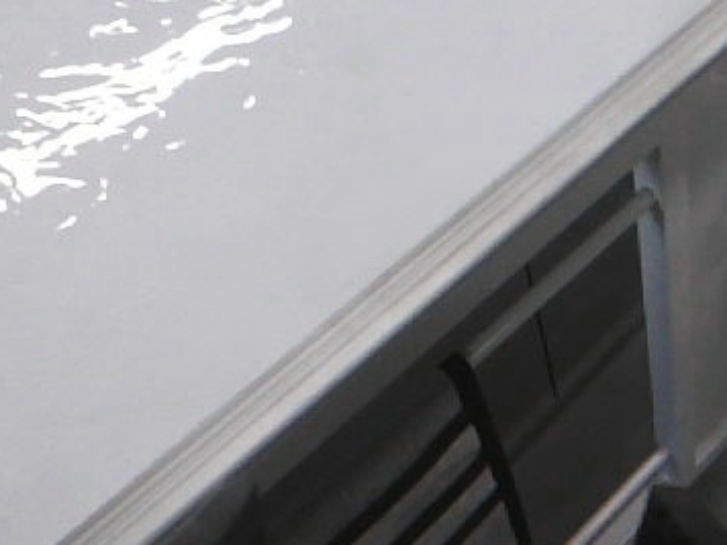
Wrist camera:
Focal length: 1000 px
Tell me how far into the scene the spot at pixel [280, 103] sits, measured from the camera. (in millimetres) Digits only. 337
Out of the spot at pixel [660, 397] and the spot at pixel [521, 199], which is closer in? spot at pixel [521, 199]
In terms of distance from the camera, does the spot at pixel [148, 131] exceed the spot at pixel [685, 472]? no
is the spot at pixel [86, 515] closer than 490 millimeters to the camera yes
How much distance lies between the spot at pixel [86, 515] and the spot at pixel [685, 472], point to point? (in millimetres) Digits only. 512
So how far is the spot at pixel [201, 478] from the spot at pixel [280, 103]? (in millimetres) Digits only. 125
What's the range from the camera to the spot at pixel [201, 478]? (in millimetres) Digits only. 331
